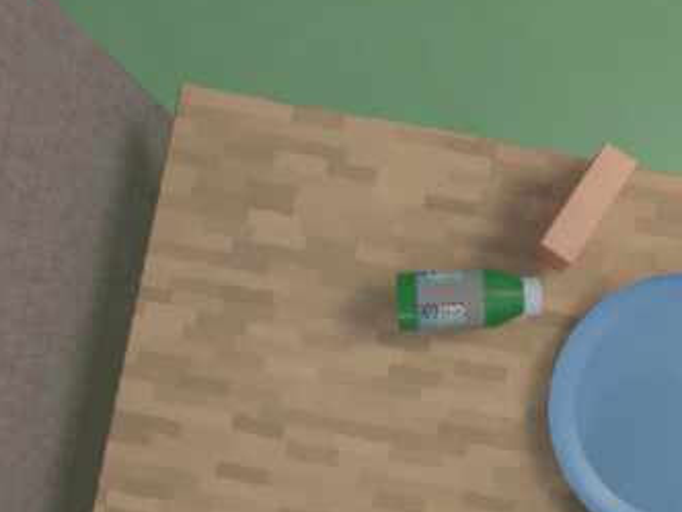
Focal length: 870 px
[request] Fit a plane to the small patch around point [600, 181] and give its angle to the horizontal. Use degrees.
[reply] 0
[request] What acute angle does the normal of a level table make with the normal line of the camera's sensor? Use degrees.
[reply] 9
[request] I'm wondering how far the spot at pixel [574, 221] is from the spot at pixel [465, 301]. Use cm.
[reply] 10.1
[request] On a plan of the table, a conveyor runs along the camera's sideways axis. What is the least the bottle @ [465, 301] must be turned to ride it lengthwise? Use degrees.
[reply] 2
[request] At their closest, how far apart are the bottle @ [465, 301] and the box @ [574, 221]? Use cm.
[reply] 1.6
